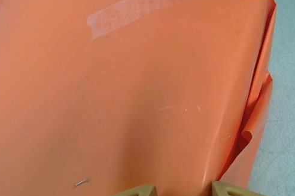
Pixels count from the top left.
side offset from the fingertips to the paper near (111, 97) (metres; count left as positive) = +0.033
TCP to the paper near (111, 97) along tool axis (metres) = 0.028
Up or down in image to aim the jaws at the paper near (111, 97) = up
